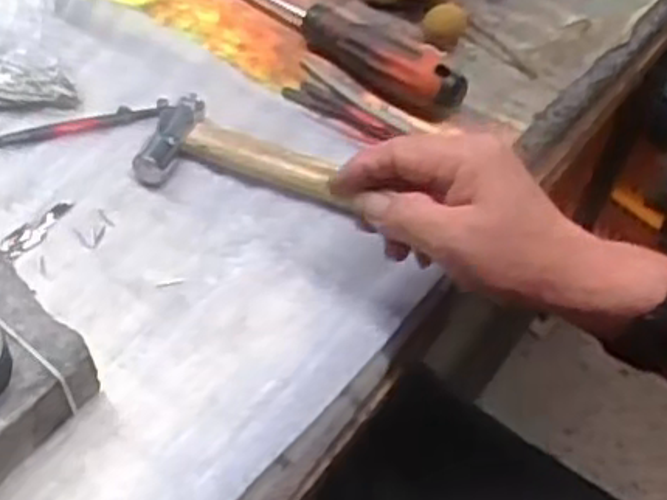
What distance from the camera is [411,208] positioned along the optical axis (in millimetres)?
436

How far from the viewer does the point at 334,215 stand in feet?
1.721

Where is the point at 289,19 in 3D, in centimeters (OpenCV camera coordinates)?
(-2.9, -14.3, 62.9)

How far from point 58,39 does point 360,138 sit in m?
0.188

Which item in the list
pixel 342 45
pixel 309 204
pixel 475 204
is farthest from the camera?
pixel 342 45

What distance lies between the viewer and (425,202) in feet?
1.427

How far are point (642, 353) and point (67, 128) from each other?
0.325 metres

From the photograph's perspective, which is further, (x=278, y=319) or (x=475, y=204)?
(x=278, y=319)

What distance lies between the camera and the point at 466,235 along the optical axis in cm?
41.9

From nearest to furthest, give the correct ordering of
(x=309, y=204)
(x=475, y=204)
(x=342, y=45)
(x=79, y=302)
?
(x=475, y=204) → (x=79, y=302) → (x=309, y=204) → (x=342, y=45)

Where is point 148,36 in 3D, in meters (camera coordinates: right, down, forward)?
(-0.113, -0.130, 0.603)

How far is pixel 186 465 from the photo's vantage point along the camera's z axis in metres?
0.424

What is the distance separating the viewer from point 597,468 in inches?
42.79

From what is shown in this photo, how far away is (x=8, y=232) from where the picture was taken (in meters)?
0.511

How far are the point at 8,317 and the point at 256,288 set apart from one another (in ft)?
0.418

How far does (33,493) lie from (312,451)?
0.418ft

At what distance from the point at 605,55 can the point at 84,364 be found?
1.220ft

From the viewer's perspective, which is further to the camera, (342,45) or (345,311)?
(342,45)

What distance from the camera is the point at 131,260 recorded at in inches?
19.85

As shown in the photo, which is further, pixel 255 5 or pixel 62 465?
pixel 255 5

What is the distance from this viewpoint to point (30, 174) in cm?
53.0

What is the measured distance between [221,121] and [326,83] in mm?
77

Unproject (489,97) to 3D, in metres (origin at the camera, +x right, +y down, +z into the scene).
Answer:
(0.090, -0.089, 0.602)
